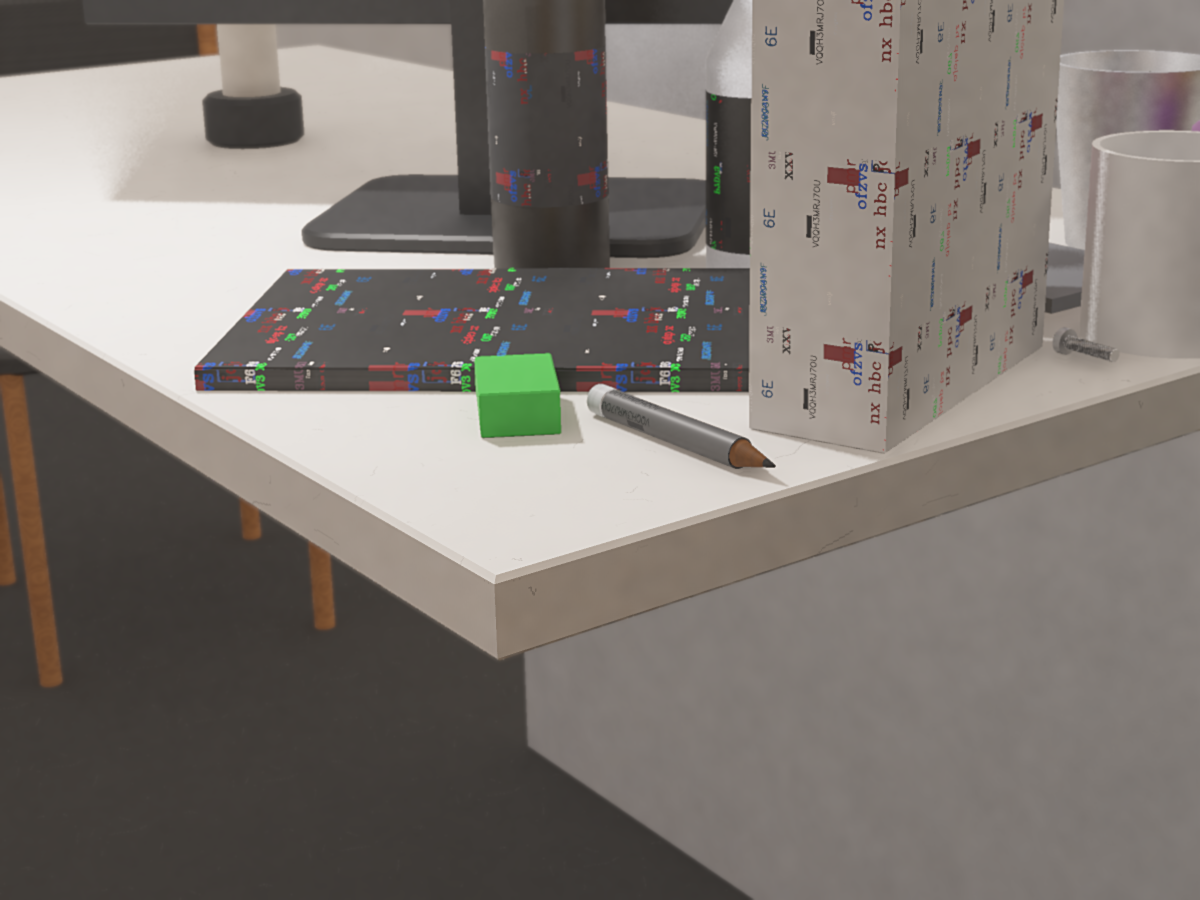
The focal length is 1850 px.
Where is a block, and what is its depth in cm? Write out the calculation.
Pixel: (517, 396)
Opposite edges: (476, 397), (559, 393)
Apparent size = sqrt((559 - 476)^2 + (397 - 393)^2) = 83 px
Actual size ≈ 3.2 cm
Distance from the camera = focal length * actual size / apparent size = 1850 * 3.2 / 83 = 71.3 cm
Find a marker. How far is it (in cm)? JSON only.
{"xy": [676, 428], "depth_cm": 69.1}
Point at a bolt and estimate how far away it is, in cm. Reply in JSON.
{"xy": [1072, 343], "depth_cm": 79.3}
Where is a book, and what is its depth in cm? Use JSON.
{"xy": [485, 319], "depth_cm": 83.5}
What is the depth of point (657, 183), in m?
1.118
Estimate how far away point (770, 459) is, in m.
0.683
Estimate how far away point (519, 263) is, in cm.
93.1
